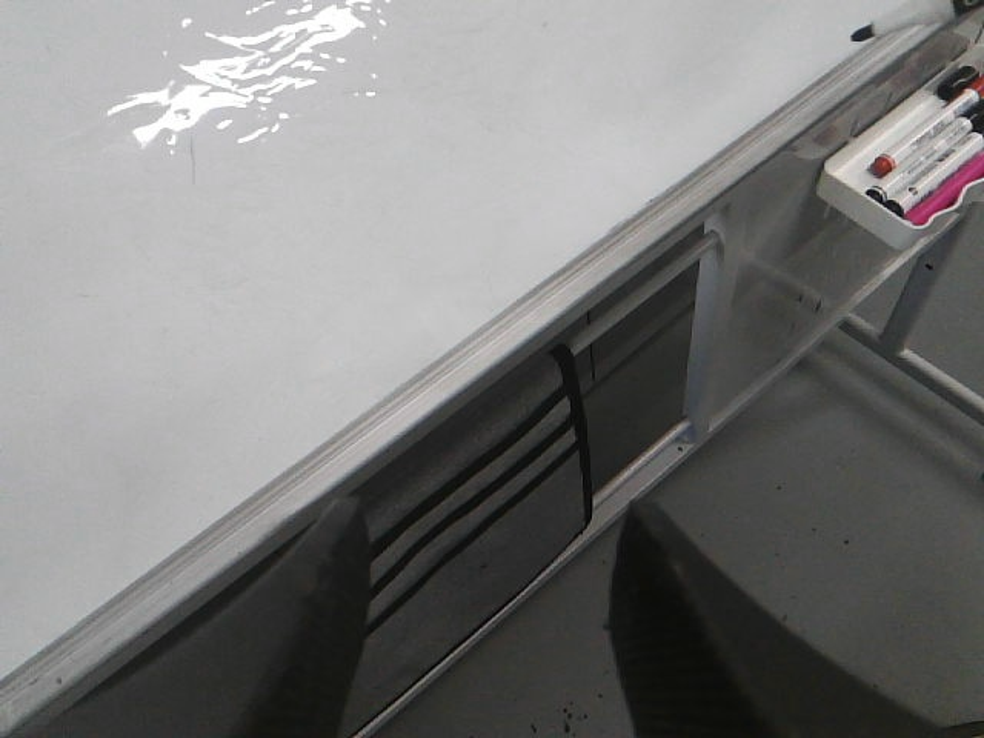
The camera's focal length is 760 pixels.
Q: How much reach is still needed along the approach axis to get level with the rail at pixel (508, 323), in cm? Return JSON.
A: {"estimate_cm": 23.7}
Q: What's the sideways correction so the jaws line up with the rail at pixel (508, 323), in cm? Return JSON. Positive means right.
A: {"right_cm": 1.1}
